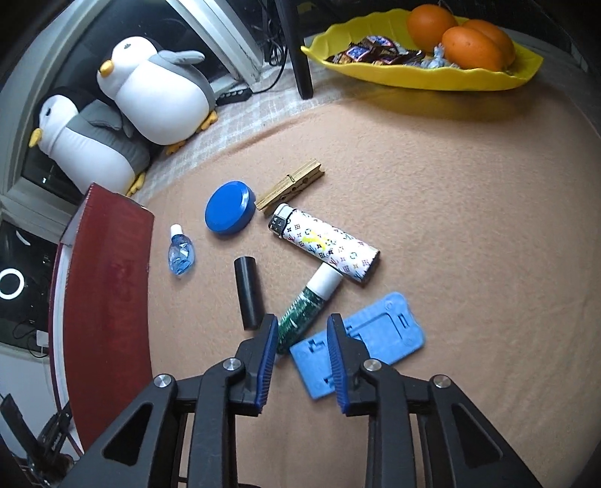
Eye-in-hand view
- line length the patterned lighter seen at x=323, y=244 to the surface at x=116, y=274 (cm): 21.5
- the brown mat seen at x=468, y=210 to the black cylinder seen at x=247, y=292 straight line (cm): 16.5
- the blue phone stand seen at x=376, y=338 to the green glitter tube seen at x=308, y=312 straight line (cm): 4.4
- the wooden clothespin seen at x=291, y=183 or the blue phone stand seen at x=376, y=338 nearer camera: blue phone stand
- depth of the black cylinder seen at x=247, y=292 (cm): 15.6
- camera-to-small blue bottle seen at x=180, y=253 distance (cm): 19.8
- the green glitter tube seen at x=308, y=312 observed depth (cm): 13.7
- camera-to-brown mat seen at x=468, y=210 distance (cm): 12.6
